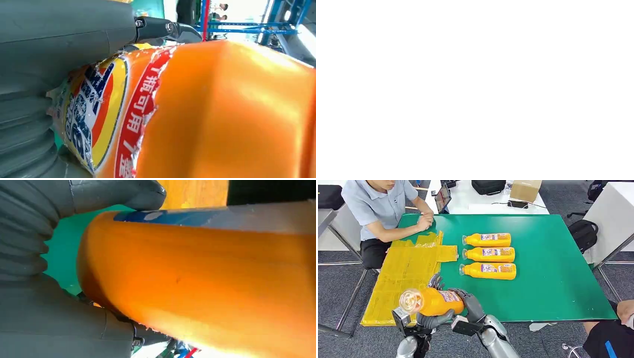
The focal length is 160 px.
Q1. What's the depth of the spot at (193, 12) in this frame?
(A) 1.2 m
(B) 0.6 m
A1. (A)

